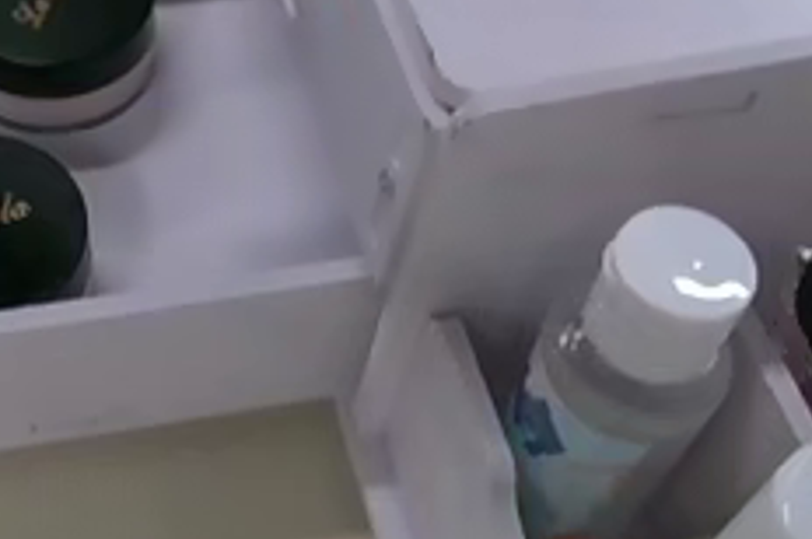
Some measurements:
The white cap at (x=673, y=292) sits 8.3 inches from the camera.
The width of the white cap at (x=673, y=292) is 0.9 inches.
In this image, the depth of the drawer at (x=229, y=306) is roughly 10.9 inches.
